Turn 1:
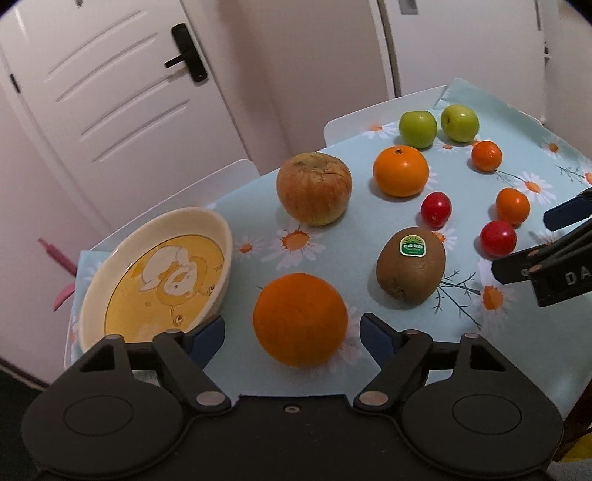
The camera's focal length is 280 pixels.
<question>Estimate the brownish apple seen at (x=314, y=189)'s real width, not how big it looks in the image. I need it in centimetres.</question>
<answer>6.8cm</answer>
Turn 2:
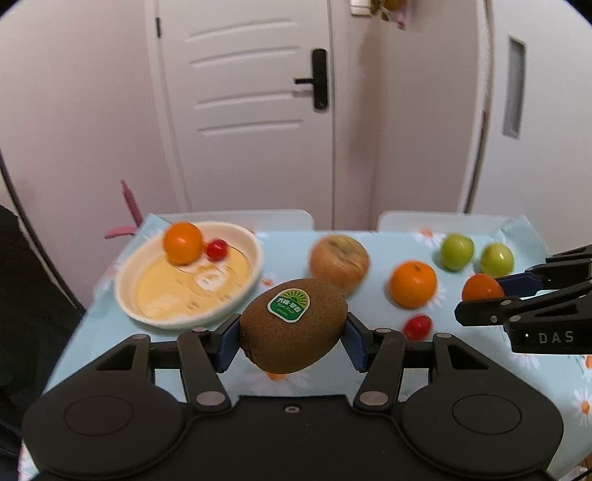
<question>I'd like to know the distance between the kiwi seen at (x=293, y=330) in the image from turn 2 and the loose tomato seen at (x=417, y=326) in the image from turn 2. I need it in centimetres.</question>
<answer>18.0cm</answer>
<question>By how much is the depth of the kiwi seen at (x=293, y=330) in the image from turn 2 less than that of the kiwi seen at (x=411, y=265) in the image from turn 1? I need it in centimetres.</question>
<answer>4.4cm</answer>
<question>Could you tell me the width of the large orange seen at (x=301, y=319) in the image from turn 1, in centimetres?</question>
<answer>6.0cm</answer>
